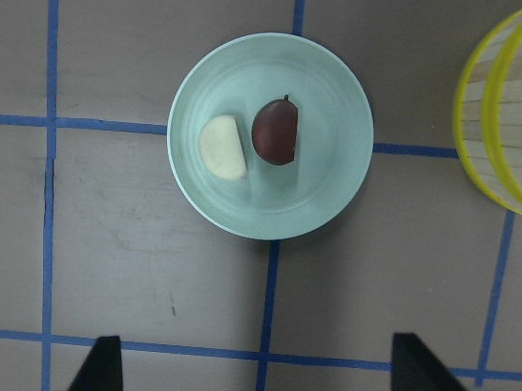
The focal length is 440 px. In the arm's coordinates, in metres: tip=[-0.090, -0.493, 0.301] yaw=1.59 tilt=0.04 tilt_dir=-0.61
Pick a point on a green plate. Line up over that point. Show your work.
Green plate: at (281, 201)
Going straight down, the gripper lands at: (238, 201)
Gap right in the image ≈ 0.045 m
Gap up in the image ≈ -0.002 m
Image right, in the arm's axes = (cos(yaw), sin(yaw)) = (cos(1.59), sin(1.59)) = (-0.019, 1.000)
Image up, in the arm's axes = (-sin(yaw), cos(yaw)) = (-1.000, -0.019)
Move = gap right × image right + gap up × image up = 0.045 × (-0.019, 1.000) + (-0.002) × (-1.000, -0.019) = (0.001, 0.045) m
Goal = tip + move = (-0.090, -0.493) + (0.001, 0.045) = (-0.089, -0.448) m
Distance to move = √(0.001² + 0.045²) = 0.045 m
Lined up before moving (within 0.02 m)? 0.045 ≥ 0.02, so no
